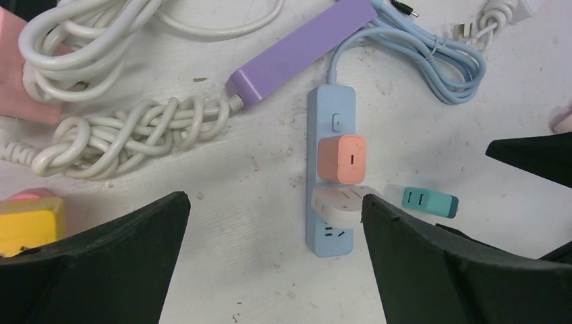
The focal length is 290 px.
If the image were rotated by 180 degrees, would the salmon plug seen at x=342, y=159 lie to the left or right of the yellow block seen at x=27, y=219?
Left
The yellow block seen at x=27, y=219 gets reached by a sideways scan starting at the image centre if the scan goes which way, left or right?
Left
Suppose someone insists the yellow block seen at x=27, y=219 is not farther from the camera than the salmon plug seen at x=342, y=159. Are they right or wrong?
Right
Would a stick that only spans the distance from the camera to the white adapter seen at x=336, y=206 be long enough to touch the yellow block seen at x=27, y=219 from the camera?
Yes
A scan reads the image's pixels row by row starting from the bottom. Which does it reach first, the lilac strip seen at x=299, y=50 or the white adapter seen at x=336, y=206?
The white adapter
